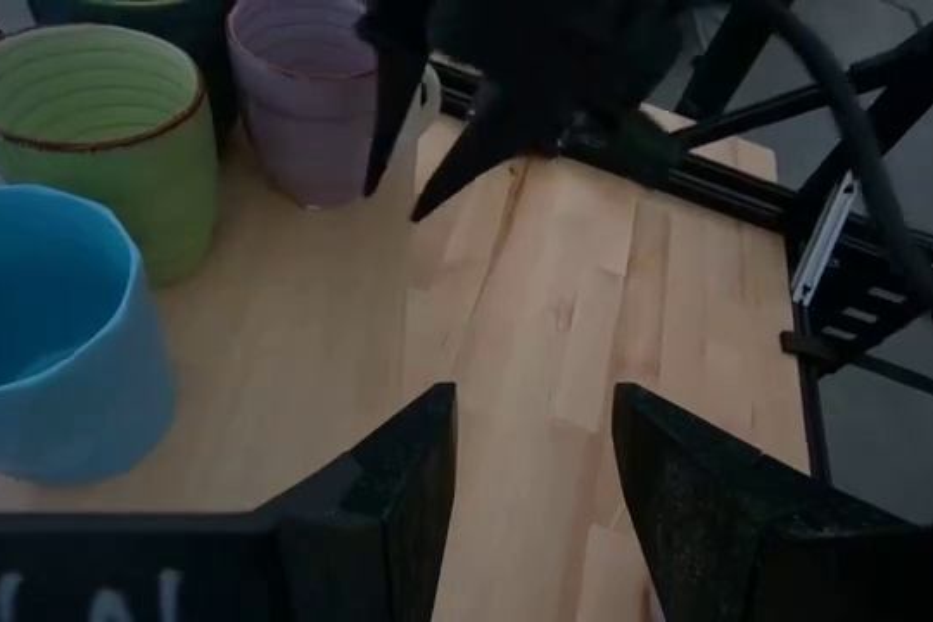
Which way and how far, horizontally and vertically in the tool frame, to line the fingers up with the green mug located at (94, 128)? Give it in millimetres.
189 millimetres to the left, then 50 millimetres up
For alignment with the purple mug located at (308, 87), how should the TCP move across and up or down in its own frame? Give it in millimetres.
101 millimetres to the left, then 68 millimetres up
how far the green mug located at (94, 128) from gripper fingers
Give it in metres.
0.255 metres
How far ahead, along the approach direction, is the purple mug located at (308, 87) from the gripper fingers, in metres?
0.198 metres
